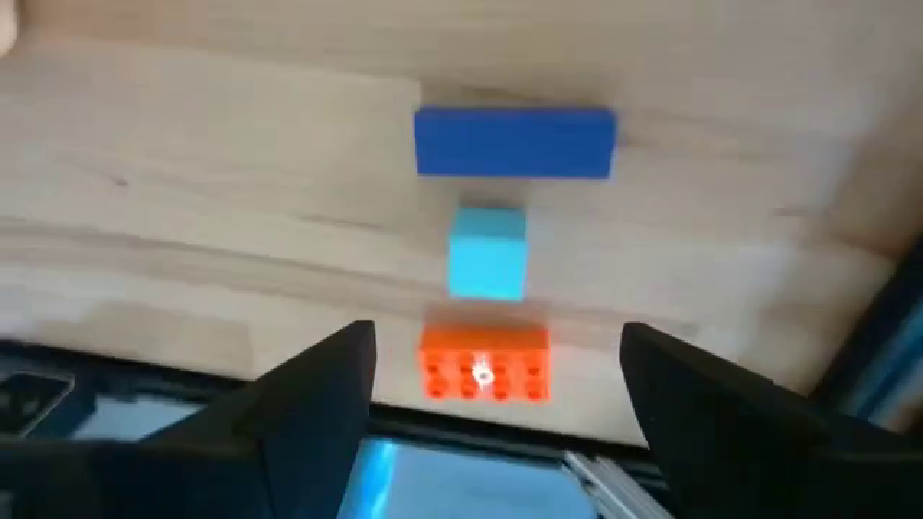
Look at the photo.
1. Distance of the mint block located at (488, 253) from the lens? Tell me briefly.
Close to 187 millimeters.
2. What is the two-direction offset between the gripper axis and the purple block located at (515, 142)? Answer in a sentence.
Adjust 11 millimeters to the right and 34 millimeters up.
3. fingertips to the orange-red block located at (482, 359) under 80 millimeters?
no
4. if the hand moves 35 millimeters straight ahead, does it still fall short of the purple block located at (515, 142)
yes
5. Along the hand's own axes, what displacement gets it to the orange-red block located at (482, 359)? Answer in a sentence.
In the tool frame, the offset from the fingertips to the orange-red block located at (482, 359) is 1 millimeter to the right, 73 millimeters down and 99 millimeters forward.
